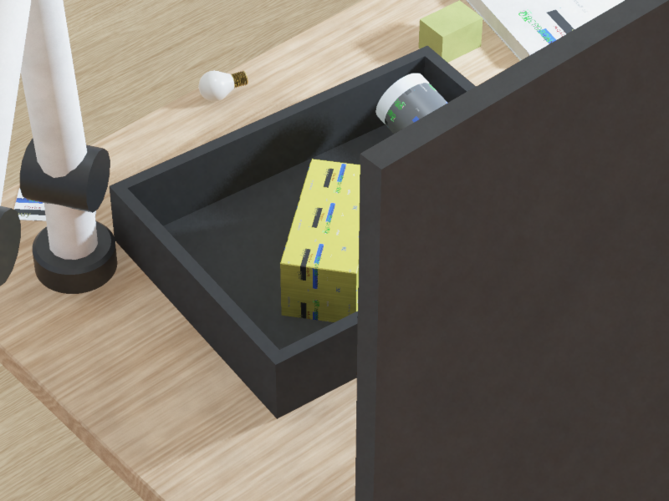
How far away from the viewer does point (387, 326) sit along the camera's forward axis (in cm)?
137.5

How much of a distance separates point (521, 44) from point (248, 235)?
0.419 m

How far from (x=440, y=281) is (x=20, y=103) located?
1.909 meters

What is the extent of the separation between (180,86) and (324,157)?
1084 mm

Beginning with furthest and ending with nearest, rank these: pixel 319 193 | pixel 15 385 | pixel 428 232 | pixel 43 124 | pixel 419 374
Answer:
pixel 15 385
pixel 319 193
pixel 43 124
pixel 419 374
pixel 428 232

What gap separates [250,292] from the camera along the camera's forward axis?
2.034 meters

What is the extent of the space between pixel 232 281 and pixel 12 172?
111.4 cm

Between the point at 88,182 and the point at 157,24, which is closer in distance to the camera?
the point at 88,182

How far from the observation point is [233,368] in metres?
1.957

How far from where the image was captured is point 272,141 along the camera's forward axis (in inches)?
83.78

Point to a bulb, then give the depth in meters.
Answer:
[220, 84], 2.233 meters

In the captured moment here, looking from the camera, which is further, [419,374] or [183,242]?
[183,242]

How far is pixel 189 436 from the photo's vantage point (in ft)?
6.234

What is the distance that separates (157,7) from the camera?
3.380 metres

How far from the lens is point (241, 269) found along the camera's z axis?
6.752 feet

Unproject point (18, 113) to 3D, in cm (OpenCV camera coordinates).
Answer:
(-49.4, -21.4, 317.9)

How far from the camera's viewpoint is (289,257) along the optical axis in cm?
196.6

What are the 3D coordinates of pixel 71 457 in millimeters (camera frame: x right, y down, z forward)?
(-345, 273, 2670)
